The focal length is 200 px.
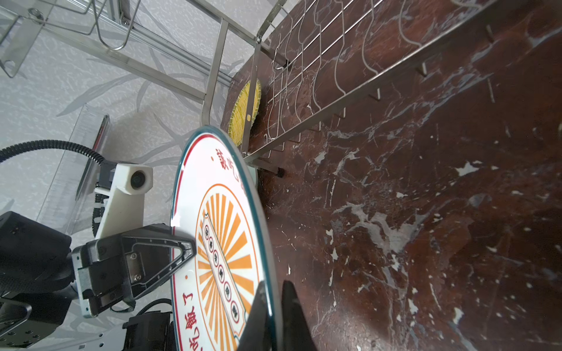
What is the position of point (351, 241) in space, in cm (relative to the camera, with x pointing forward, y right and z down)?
(21.6, 8.5, 6.5)

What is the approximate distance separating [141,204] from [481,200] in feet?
1.065

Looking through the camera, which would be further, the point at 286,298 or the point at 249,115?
the point at 249,115

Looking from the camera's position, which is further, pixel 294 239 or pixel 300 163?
pixel 300 163

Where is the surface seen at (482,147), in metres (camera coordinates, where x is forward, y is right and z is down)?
(0.148, 0.157, -0.021)

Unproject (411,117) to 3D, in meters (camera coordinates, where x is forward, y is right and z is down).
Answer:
(0.195, 0.137, -0.055)

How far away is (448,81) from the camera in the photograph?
17.6cm

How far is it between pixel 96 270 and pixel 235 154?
0.661ft

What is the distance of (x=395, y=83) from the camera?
217mm

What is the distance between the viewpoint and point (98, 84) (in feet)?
2.077

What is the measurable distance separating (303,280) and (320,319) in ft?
0.150

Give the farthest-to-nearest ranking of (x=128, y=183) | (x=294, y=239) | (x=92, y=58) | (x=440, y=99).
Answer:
1. (x=92, y=58)
2. (x=294, y=239)
3. (x=128, y=183)
4. (x=440, y=99)

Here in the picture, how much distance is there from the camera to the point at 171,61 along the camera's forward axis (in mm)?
752

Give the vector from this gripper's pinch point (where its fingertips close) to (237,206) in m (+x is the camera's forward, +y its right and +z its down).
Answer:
(0.036, -0.023, -0.032)

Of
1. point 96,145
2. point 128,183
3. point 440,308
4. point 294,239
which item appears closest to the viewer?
point 440,308

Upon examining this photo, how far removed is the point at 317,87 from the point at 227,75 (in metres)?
0.621

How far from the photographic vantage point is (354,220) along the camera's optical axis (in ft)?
0.718

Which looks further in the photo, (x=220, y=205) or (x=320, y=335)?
(x=320, y=335)

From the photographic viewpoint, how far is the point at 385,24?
0.247m

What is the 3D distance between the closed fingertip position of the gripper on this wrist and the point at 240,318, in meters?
0.048

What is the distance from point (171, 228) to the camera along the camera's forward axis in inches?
8.96

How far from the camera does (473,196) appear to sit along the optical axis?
0.146m

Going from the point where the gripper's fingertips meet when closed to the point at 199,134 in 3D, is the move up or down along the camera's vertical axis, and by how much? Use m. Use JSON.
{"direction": "up", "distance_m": 0.081}

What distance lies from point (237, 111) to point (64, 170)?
528 mm

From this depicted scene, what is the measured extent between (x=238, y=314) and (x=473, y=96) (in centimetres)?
23.6

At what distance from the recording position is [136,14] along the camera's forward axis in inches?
24.75

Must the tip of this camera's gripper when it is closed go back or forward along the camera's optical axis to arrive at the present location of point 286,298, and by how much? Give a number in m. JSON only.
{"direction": "back", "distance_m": 0.017}
